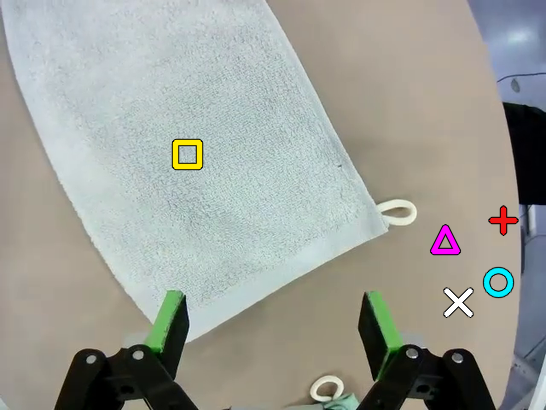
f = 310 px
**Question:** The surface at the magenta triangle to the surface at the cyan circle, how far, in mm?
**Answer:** 108mm

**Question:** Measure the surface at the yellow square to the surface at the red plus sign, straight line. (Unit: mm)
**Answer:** 288mm

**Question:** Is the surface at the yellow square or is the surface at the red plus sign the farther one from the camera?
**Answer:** the surface at the red plus sign

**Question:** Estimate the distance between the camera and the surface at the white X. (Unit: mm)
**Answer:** 250mm

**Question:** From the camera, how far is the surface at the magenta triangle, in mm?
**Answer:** 232mm

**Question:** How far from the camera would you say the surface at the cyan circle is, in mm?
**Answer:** 259mm

